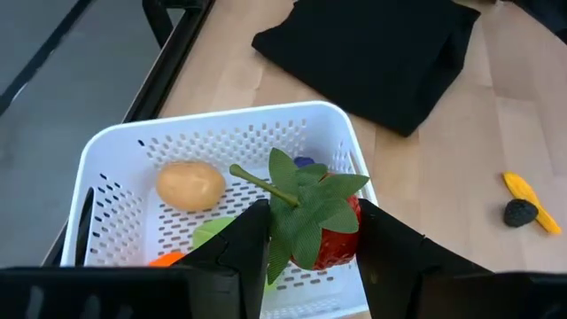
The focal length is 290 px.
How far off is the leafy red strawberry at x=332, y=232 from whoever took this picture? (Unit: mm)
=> 86 mm.
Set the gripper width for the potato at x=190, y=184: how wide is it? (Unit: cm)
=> 5.8 cm.
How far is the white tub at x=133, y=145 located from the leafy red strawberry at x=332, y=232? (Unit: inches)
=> 7.7 in.
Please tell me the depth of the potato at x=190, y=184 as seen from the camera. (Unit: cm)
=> 23.8 cm.
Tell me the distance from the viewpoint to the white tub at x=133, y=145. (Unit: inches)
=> 8.9 in.
